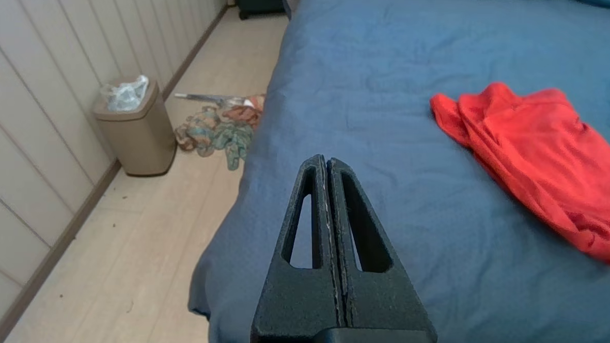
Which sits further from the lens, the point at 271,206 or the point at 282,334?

The point at 271,206

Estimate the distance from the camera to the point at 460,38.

74.3 cm

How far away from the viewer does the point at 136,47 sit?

125.4 cm

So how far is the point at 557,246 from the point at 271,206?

33.6 cm

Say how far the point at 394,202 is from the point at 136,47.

122.7 cm

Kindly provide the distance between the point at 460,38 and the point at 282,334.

82.2 cm

